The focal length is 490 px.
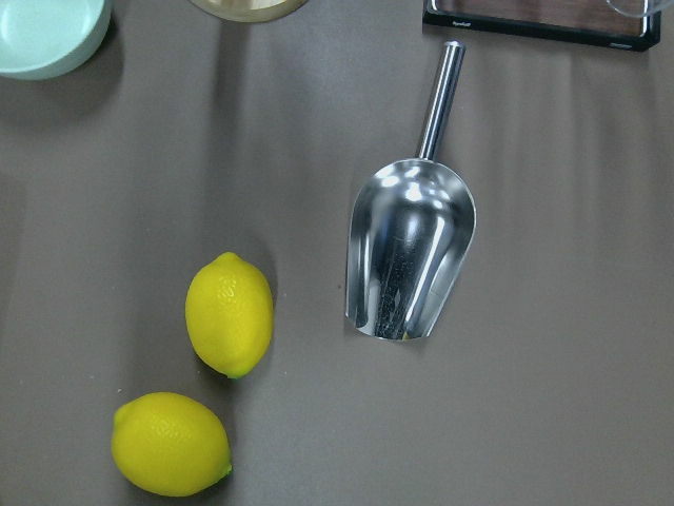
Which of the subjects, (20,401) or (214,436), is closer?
(214,436)

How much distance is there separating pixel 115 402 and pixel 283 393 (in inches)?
5.38

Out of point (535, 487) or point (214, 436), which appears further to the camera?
point (535, 487)

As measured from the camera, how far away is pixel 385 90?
43.0 cm

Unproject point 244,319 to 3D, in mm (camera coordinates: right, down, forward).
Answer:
(-67, 49, 348)

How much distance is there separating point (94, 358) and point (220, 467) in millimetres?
138

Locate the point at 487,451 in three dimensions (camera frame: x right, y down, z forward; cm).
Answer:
(12.7, 17.1, 41.5)

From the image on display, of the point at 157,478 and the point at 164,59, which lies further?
the point at 164,59

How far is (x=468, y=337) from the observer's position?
1.380ft

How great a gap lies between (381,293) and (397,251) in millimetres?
37

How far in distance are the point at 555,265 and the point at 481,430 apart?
15.7 cm

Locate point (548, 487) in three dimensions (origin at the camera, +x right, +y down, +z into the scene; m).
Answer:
(0.180, 0.202, 0.417)

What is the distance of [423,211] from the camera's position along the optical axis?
38.4 centimetres

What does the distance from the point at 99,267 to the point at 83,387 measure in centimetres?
9.8

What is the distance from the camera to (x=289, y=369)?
409 millimetres

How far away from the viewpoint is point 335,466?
15.97 inches

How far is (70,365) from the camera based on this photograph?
396 millimetres

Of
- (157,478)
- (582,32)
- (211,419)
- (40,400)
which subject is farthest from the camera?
(582,32)

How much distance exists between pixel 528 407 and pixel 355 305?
0.17 metres

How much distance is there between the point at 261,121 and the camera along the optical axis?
16.61 inches

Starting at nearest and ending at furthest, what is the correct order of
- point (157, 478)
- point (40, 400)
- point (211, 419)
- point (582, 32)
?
point (157, 478) → point (211, 419) → point (40, 400) → point (582, 32)

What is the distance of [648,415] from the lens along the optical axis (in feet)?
1.40

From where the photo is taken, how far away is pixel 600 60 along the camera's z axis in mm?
445
